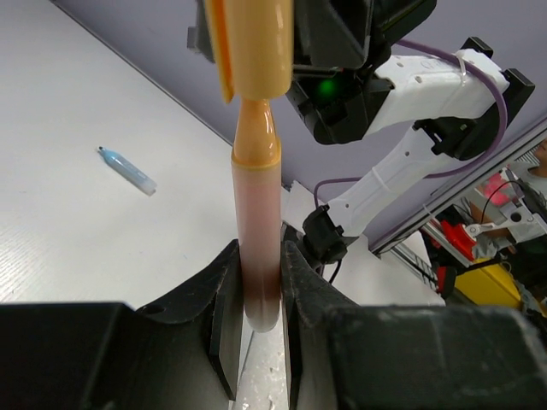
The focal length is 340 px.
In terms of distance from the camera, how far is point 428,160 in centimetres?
44.7

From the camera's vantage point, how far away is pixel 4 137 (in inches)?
16.85

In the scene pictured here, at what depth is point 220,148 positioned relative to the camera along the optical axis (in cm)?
75.4

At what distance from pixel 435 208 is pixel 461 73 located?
1.888ft

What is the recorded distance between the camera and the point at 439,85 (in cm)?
31.7

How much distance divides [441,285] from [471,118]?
81.3 cm

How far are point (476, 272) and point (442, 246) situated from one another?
2.876m

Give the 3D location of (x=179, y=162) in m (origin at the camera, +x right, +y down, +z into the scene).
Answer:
(-0.182, -0.089, 0.626)

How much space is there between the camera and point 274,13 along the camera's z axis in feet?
0.225

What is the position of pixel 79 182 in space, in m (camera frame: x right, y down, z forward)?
(-0.271, -0.038, 0.458)

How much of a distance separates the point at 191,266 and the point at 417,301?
691 millimetres

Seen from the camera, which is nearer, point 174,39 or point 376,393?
point 376,393

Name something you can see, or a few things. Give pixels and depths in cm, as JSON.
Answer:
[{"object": "pink-orange pen", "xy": [256, 222], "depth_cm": 10.2}, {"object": "orange cap", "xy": [254, 43], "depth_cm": 7.1}]

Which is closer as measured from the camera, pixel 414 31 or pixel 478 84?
pixel 478 84

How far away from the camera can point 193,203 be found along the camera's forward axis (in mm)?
582

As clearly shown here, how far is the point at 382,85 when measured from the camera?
0.894 feet

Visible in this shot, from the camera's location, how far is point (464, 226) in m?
1.498

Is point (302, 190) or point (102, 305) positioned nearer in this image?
point (102, 305)
